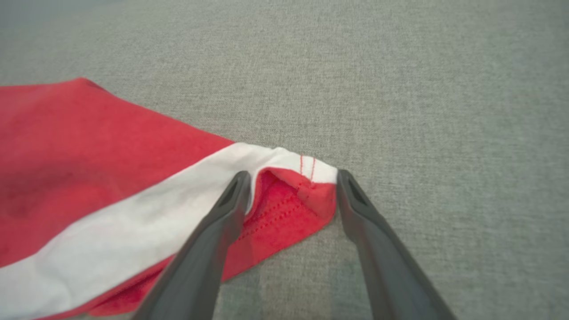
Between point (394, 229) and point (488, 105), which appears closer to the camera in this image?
point (394, 229)

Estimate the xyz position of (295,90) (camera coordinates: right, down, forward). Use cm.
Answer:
(0.6, -4.2, 13.2)

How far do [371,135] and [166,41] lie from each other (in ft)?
0.583

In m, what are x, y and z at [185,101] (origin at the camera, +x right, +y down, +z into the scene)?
(-0.063, -0.037, 0.139)

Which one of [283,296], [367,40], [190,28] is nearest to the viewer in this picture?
[283,296]

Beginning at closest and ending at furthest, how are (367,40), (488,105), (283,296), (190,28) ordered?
(283,296), (488,105), (367,40), (190,28)

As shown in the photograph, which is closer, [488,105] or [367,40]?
[488,105]

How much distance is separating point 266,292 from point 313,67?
0.415 ft

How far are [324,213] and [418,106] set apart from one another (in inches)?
3.09

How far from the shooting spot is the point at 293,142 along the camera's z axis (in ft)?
0.380

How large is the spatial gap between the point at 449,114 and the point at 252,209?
112 millimetres

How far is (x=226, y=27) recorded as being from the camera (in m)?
0.176

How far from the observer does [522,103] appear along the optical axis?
11.1 centimetres

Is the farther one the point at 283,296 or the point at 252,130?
the point at 252,130

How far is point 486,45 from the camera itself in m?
0.134

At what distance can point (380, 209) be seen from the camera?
0.096m

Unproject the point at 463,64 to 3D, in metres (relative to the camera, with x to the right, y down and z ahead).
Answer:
(0.107, -0.056, 0.127)

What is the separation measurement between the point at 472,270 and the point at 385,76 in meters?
0.104

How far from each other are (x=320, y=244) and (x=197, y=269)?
0.051m

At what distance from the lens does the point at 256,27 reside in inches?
6.72

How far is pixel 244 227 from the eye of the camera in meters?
0.098

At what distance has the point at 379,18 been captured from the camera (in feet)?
0.517

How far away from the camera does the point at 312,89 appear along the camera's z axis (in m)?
0.131
